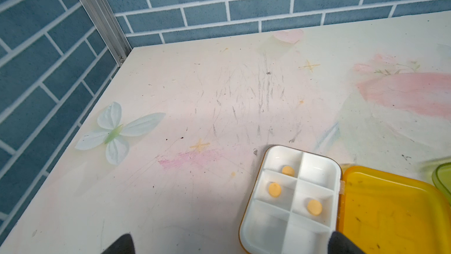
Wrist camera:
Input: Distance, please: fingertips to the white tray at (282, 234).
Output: 7.9 centimetres
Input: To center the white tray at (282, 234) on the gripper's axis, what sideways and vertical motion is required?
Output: 4.1 centimetres right, 5.5 centimetres down
